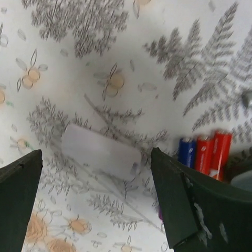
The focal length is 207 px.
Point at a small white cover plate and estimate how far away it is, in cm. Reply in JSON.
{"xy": [101, 150], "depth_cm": 15.9}
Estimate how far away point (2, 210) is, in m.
0.088
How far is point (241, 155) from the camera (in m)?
0.139
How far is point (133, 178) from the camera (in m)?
0.161
